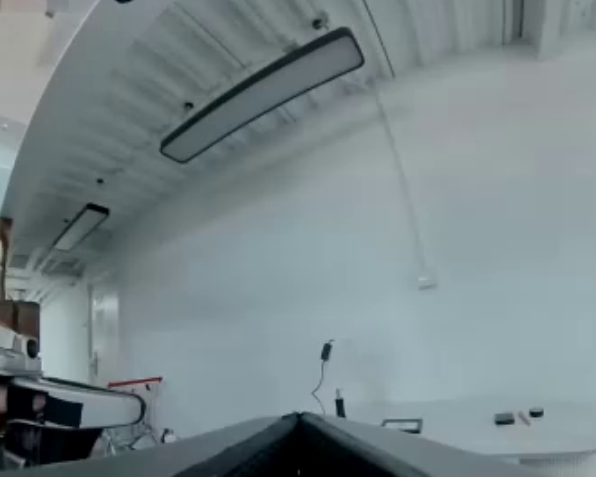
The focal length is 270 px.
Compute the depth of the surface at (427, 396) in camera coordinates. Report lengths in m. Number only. 1.04
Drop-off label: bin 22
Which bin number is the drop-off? The drop-off is bin 22.
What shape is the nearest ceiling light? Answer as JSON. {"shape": "long rectangle"}
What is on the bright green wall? The wall is white, not green.
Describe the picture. A wide-angle view of a white room with long ceiling lights, a plain wall with a conduit running down it, a few small dark items low on the right, and equipment at the left edge.
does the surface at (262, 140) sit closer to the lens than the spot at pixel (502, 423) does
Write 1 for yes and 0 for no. 0
